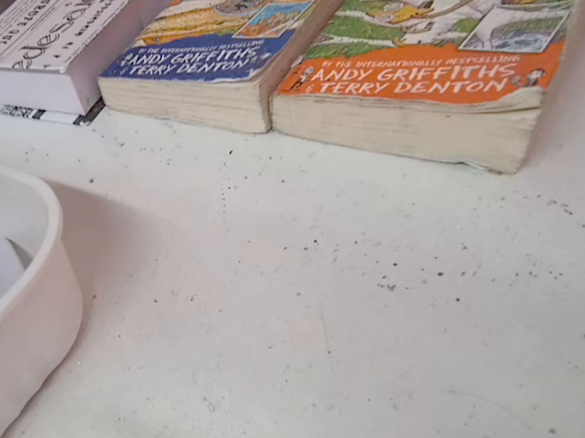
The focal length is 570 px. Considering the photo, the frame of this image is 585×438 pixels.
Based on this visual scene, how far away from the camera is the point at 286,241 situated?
0.307 meters

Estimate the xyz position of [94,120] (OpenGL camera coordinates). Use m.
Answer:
(-0.146, 0.069, -0.411)

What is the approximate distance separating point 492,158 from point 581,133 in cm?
4.8

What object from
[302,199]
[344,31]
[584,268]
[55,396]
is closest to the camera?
[55,396]

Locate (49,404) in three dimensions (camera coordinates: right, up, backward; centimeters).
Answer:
(-11.5, -8.2, -24.8)

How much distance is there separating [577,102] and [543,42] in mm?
42

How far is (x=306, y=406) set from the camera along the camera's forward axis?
24.2 centimetres

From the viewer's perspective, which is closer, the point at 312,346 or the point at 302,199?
the point at 312,346

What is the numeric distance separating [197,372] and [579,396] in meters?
0.144

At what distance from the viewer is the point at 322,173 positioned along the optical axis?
0.340 m

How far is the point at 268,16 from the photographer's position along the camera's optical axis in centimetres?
40.0

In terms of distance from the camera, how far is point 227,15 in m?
0.416

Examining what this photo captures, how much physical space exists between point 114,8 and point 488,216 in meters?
0.287

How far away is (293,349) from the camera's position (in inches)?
10.29

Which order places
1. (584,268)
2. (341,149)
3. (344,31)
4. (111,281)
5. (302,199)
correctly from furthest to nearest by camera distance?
(344,31), (341,149), (302,199), (111,281), (584,268)

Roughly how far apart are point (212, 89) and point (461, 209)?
15.3 centimetres

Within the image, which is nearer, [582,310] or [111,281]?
[582,310]

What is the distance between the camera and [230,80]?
1.153 feet

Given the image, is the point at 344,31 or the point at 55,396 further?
the point at 344,31

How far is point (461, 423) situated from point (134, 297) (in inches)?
6.25

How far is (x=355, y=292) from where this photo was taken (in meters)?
0.280

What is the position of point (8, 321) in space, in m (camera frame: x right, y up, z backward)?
(-0.119, -0.039, -0.217)

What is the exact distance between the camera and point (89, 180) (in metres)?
0.364
